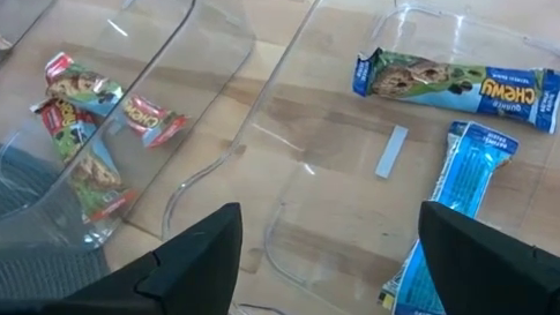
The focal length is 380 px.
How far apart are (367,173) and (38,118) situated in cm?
29.5

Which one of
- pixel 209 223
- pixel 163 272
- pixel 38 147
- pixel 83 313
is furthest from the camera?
pixel 38 147

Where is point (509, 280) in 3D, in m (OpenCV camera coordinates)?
(0.042, 0.023, 0.066)

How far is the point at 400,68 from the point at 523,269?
0.20m

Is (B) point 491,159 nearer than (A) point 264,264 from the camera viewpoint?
Yes

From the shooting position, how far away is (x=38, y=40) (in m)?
0.38

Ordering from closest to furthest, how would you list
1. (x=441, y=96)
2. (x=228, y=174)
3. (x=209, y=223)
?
(x=209, y=223), (x=441, y=96), (x=228, y=174)

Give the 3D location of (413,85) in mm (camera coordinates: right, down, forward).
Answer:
(89, -47, 244)

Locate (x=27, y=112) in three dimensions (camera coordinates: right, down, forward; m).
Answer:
(-0.229, -0.041, 0.356)

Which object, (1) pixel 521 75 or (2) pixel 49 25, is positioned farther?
(2) pixel 49 25

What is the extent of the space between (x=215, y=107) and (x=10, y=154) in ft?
0.63

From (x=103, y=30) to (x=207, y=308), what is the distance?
35.5 centimetres

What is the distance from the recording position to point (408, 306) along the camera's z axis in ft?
0.66

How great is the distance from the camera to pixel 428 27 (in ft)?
0.91

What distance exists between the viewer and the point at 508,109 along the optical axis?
226 millimetres

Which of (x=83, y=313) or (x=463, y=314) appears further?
(x=463, y=314)

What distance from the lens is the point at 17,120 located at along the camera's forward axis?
0.35 metres

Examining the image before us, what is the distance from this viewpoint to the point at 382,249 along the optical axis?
0.24m

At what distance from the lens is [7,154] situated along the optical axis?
34.6 centimetres

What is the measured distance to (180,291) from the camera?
6.5cm

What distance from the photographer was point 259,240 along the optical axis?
0.26 metres

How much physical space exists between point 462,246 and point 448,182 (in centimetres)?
14.6

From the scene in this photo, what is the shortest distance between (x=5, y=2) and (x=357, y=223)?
1.397 ft
